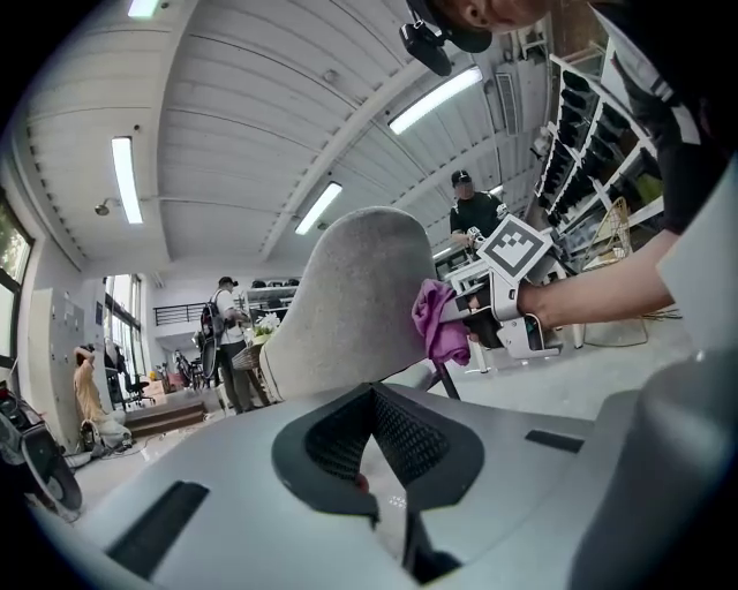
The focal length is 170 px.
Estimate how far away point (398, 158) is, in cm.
239.7
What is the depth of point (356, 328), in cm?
24.5
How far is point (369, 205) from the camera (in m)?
3.438
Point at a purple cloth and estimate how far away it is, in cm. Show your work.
Pixel: (446, 342)
Opposite edges: (424, 281), (452, 359)
Size in pixels = √((452 - 424)² + (359 - 281)²) = 83 px
True size ≈ 12.9 cm
Distance = focal length · true size / size in pixels = 170 · 12.9 / 83 = 26.4 cm
